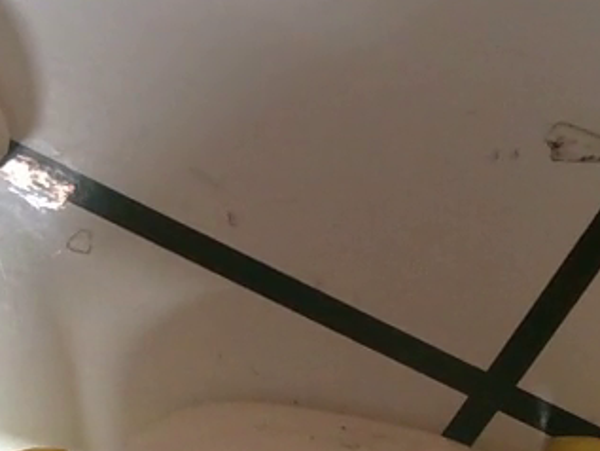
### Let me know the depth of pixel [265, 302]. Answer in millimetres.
89 mm

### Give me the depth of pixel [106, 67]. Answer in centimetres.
8.0 cm

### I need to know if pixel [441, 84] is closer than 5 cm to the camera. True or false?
false

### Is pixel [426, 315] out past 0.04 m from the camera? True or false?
true

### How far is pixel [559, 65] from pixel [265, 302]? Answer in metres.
0.042 m

